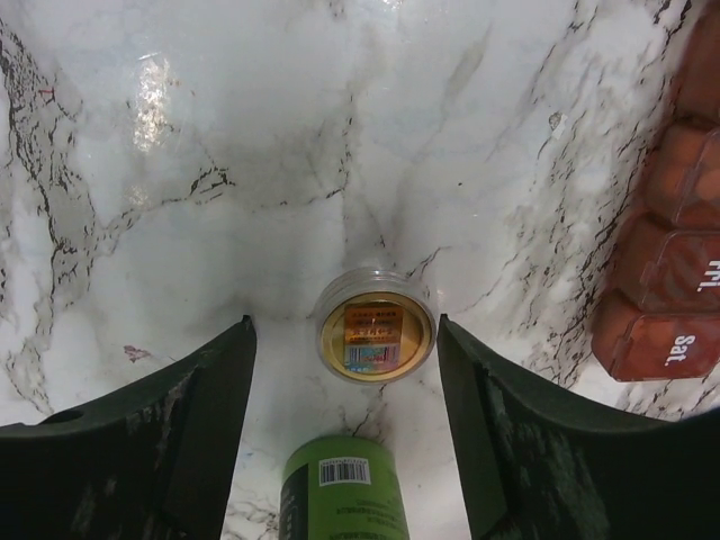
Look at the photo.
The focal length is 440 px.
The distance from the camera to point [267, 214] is 5.2in.
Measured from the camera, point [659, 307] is 5.4in away.
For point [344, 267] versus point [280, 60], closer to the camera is point [280, 60].
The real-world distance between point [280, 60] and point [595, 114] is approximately 3.6in.
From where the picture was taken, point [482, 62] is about 4.7in away.
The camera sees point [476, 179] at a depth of 5.3in.
